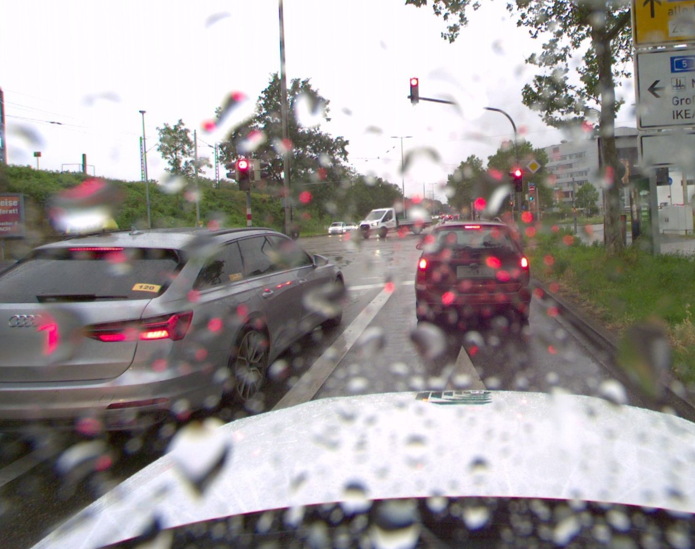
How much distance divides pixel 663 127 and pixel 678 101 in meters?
0.41

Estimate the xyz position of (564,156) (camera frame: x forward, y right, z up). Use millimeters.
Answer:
(6601, 3418, 1810)

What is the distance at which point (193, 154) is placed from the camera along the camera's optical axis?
144 ft

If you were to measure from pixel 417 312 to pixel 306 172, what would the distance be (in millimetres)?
57830

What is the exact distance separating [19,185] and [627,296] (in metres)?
39.6

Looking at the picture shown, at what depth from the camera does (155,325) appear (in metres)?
3.49

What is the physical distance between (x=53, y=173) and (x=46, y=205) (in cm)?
831

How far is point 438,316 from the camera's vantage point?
20.0ft

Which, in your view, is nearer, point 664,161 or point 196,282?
point 196,282

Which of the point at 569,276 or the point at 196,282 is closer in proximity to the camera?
the point at 196,282

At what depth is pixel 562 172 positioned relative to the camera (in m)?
6.64

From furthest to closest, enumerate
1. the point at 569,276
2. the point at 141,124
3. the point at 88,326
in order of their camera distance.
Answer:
the point at 141,124 > the point at 569,276 > the point at 88,326

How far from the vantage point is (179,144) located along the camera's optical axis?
50817 millimetres

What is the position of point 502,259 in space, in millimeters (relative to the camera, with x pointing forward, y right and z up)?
(5890, 2085, 182)

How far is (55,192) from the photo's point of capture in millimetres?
36712

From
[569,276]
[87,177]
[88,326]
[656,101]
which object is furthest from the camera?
[87,177]

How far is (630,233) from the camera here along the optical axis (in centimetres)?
622

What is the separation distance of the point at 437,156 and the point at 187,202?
5166 centimetres

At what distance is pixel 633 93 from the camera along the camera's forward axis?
5811 millimetres

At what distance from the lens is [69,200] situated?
3760 cm

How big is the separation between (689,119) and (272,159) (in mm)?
58028

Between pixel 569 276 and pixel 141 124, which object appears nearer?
pixel 569 276

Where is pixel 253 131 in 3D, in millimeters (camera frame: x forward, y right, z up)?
(64016, -11878, 18947)
